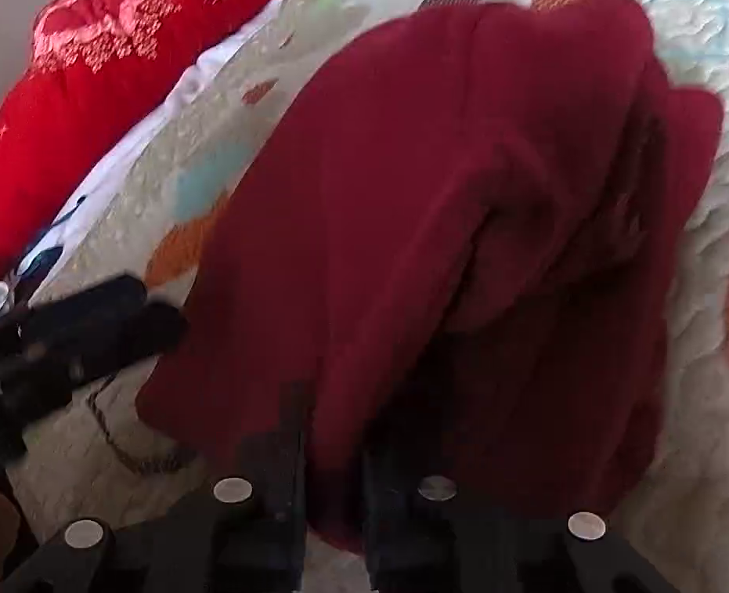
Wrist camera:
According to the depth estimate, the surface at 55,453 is 26.8 cm from the camera.
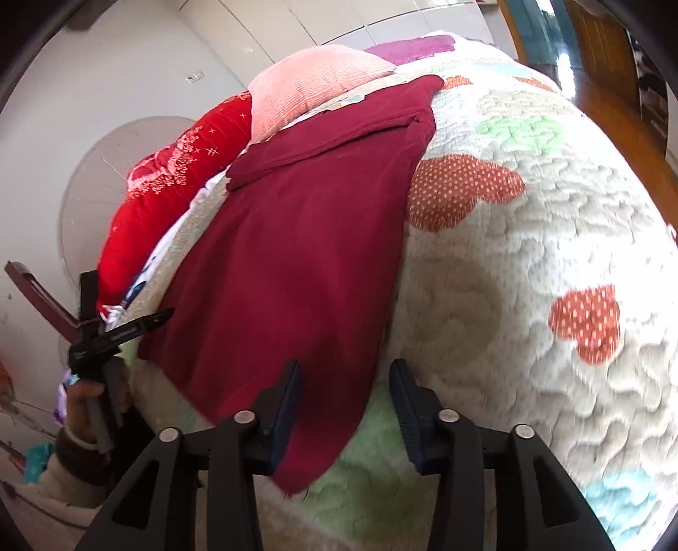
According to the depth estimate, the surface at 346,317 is 16.3 cm from the camera.
